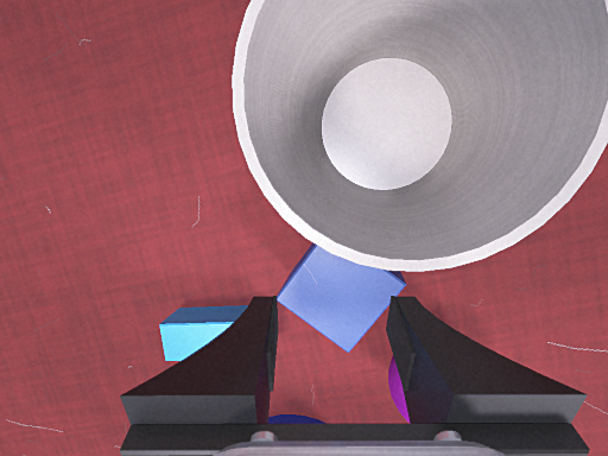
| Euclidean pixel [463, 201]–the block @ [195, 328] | 13.0 cm. |
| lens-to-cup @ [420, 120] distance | 15.0 cm. |
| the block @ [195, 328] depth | 16.4 cm. |
